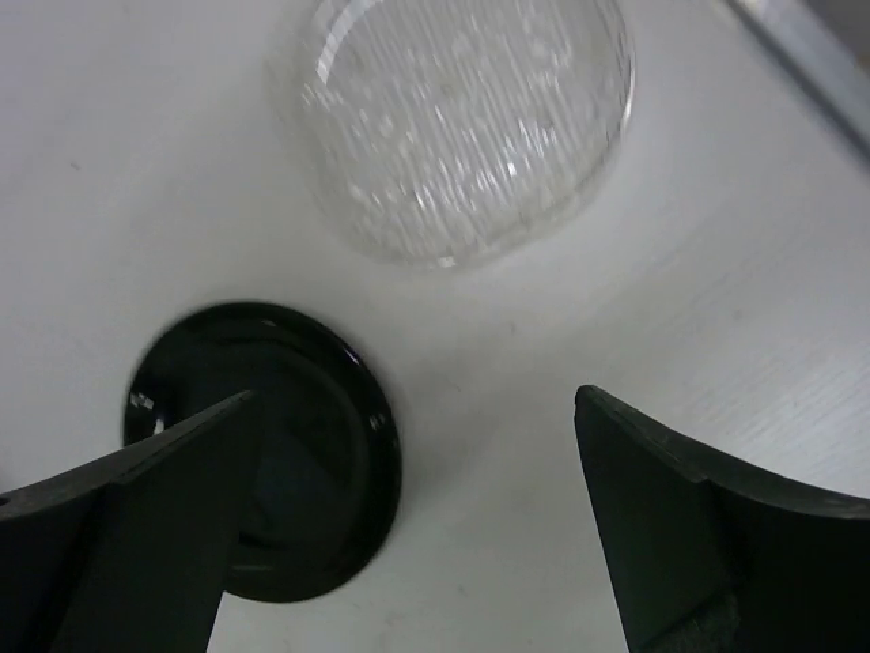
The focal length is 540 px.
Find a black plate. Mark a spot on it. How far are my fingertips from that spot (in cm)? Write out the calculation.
Where the fingertips would meet: at (418, 400), depth ~ 14.9 cm
Black plate: at (318, 520), depth ~ 25.8 cm
Forward = object depth - fingertip depth = 25.8 - 14.9 = 10.9 cm
Right of the fingertips ~ -5.2 cm
Down from the fingertips ~ 7.2 cm
Total distance = sqrt(forward**2 + right**2 + down**2) = sqrt(10.9**2 + (-5.2)**2 + 7.2**2) = 14.1 cm
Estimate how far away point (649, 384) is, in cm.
22.3
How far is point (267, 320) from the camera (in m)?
0.242
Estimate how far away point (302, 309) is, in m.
0.256
